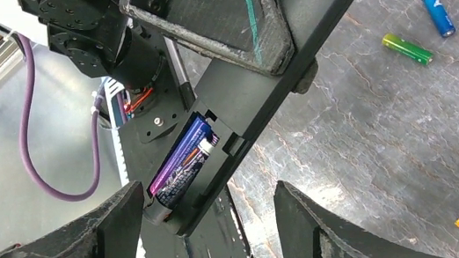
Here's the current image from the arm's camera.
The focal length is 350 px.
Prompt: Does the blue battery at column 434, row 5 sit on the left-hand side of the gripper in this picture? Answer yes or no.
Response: No

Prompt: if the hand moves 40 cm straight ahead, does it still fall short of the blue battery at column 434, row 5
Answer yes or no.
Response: No

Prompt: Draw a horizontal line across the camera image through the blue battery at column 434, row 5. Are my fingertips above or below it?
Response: Below

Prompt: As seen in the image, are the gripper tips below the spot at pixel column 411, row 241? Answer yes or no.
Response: No

